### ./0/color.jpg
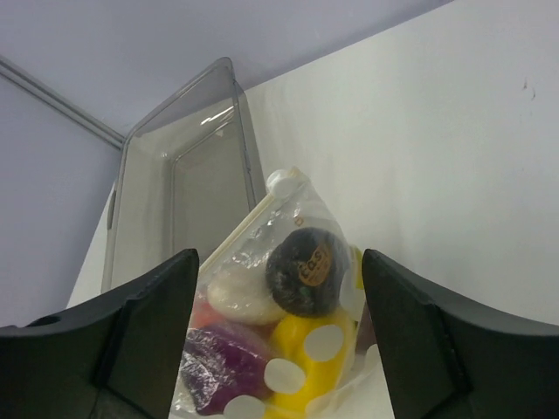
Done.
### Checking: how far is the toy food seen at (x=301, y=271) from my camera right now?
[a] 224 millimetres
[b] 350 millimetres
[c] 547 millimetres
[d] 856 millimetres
[a]

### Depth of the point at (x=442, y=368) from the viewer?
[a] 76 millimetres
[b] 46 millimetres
[a]

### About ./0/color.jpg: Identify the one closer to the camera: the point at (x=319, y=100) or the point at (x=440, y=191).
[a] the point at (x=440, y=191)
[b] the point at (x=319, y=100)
[a]

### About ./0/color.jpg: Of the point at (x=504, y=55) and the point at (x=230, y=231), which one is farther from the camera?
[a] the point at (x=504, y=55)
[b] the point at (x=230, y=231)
[b]

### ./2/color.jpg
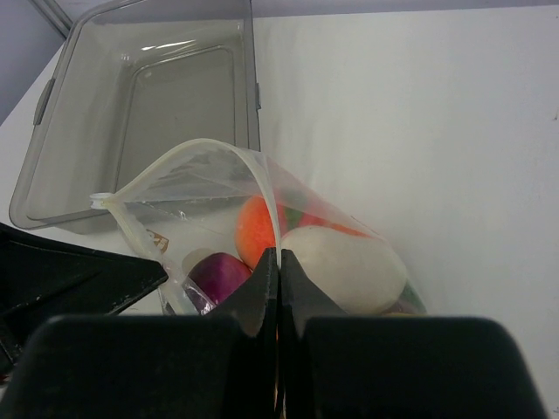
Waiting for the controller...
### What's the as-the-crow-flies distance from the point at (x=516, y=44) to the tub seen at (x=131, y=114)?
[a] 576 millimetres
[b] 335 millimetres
[a]

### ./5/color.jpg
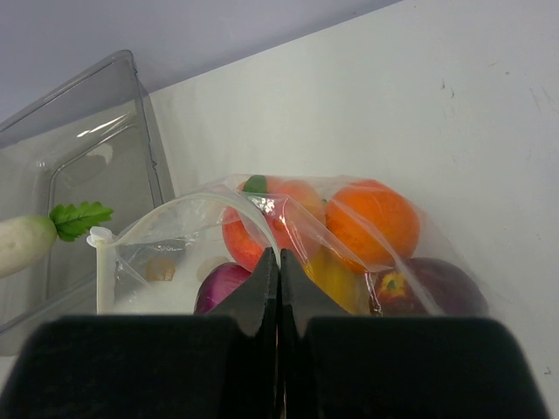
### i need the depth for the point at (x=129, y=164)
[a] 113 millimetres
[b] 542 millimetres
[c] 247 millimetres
[b]

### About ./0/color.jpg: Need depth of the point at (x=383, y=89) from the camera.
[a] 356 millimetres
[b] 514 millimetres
[b]

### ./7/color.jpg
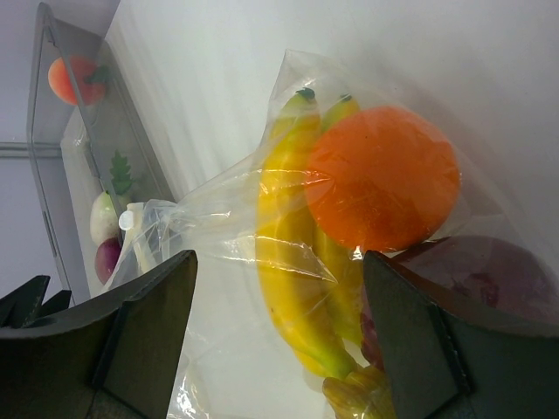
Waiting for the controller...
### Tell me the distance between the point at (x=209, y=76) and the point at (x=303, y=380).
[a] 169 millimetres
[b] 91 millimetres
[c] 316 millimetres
[c]

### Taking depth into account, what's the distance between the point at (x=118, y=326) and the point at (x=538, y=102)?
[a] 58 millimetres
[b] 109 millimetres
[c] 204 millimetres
[c]

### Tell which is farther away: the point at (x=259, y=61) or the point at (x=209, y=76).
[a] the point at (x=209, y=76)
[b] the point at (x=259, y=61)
[a]

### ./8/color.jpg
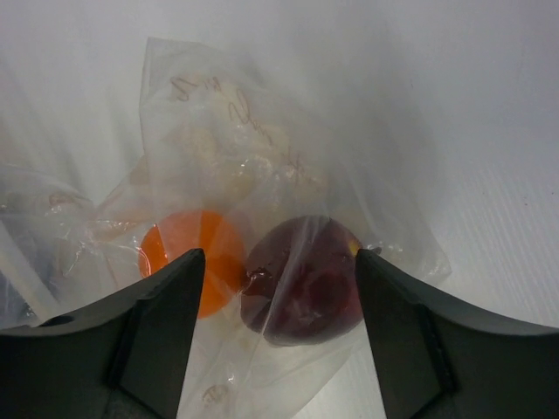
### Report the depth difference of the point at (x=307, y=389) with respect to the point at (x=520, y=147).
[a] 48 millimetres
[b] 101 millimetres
[a]

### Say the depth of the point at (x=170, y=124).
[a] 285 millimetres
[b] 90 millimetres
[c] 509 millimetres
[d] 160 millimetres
[a]

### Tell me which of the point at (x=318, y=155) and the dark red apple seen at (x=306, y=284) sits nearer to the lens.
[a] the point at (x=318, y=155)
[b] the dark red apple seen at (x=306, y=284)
[b]

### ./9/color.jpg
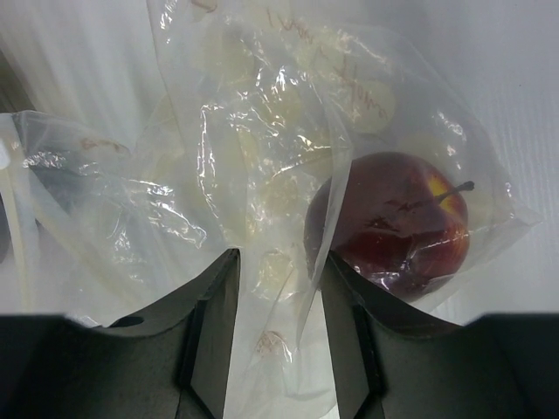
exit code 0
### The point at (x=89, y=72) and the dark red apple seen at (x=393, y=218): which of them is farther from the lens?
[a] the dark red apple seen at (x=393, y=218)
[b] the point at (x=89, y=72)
[b]

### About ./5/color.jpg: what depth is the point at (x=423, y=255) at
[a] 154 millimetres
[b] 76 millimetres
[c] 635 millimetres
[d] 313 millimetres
[d]

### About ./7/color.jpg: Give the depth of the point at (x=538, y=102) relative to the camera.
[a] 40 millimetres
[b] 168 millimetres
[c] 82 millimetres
[b]

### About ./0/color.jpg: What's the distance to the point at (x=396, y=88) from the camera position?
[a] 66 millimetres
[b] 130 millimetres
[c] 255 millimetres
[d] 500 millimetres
[d]

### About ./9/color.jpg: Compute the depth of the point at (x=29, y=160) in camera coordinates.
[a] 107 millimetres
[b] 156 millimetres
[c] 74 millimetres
[b]

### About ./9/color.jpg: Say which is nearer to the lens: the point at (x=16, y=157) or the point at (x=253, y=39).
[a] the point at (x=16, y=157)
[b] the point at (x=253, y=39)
[a]

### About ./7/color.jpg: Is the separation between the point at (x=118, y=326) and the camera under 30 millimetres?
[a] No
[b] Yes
[a]

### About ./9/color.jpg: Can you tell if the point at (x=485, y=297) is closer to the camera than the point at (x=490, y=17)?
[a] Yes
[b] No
[b]

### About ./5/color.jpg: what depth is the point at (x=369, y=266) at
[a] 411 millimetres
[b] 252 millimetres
[b]

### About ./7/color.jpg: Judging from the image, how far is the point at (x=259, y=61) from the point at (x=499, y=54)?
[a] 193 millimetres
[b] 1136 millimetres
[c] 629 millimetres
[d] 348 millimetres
[a]

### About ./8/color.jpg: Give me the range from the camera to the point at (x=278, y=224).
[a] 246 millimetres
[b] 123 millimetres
[a]

